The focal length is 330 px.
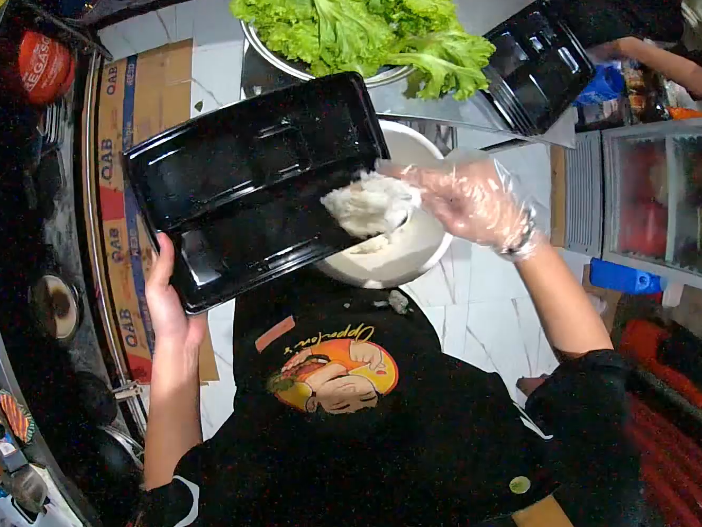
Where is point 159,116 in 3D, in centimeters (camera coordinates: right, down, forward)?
(-76.8, -61.8, 106.3)

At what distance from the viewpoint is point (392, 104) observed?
1.568 ft

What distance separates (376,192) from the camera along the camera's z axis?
26.8 centimetres

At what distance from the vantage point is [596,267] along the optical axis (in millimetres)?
1356

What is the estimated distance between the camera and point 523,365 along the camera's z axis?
4.819 ft

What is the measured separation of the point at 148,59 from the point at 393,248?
4.256ft

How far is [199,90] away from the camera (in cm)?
108.2

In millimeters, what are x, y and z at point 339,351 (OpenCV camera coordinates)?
(-11, 86, 310)

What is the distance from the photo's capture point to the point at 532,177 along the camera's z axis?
135.8 cm

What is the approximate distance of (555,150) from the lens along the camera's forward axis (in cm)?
128.9

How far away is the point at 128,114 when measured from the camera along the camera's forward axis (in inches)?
40.40

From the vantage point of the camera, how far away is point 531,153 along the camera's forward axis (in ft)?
4.378

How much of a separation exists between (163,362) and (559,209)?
166.0 centimetres

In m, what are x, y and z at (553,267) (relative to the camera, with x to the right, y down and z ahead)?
(0.208, 0.001, 0.287)
